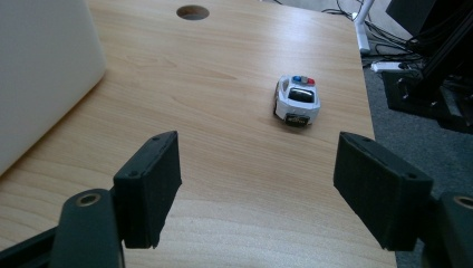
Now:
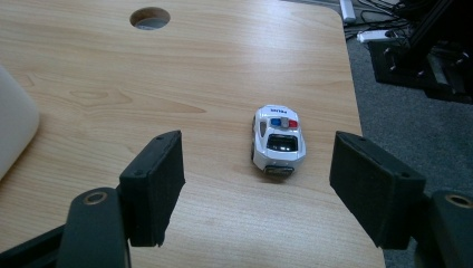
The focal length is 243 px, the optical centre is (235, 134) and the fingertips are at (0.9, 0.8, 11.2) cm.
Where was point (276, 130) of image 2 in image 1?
[297, 85]
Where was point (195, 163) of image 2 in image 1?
[226, 113]
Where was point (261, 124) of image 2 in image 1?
[284, 84]
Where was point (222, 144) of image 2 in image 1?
[249, 102]
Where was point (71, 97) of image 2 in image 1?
[128, 60]
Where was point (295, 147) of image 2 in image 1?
[311, 100]
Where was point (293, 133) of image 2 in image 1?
[311, 89]
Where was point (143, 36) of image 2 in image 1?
[187, 24]
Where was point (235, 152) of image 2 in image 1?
[260, 109]
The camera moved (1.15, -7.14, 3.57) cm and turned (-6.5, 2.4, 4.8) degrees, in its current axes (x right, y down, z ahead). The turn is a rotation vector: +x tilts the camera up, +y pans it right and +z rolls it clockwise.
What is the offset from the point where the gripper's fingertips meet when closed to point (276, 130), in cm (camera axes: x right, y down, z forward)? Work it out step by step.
Match in image 1: (297, 85)
Lens distortion: small
With the camera's turn undone = (297, 85) rotated by (6.5, -2.4, -4.8) degrees = (282, 51)
Parallax in y = 51 - 130 = -79 px
Pixels from centre = 51 - 134 = -83 px
Depth = (focal length × move down - pixels from centre × move ahead) / parallax = (243 × (-7.14) - (-83) × 3.57) / (-79) = (-1735.02 - (-296.31)) / (-79) = -1438.71 / (-79) = 18.2 cm
Right of the camera = (x - centre x) × depth / focal length = (276 - 235) × 18.2 / 243 = 3.1 cm
Down from the camera = (y - centre y) × depth / focal length = (130 - 134) × 18.2 / 243 = -0.3 cm
Offset = (right, down, depth) - fingertips = (3.1, -0.3, 18.2) - (0.9, 0.8, 11.2) = (2.2, -1.1, 7.0) cm
Between the fingers? no
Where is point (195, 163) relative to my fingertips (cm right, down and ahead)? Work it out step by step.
Match in image 1: (226, 113)
Lens distortion: small
With the camera's turn undone = (226, 113) rotated by (6.5, -2.4, -4.8) degrees = (213, 86)
Parallax in y = 86 - 163 = -77 px
Pixels from centre = 86 - 134 = -48 px
Depth = (focal length × move down - pixels from centre × move ahead) / parallax = (243 × (-7.14) - (-48) × 3.57) / (-77) = (-1735.02 - (-171.36)) / (-77) = -1563.66 / (-77) = 20.3 cm
Right of the camera = (x - centre x) × depth / focal length = (195 - 235) × 20.3 / 243 = -3.3 cm
Down from the camera = (y - centre y) × depth / focal length = (163 - 134) × 20.3 / 243 = 2.4 cm
Offset = (right, down, depth) - fingertips = (-3.3, 2.4, 20.3) - (0.9, 0.8, 11.2) = (-4.2, 1.6, 9.1) cm
Between the fingers? no
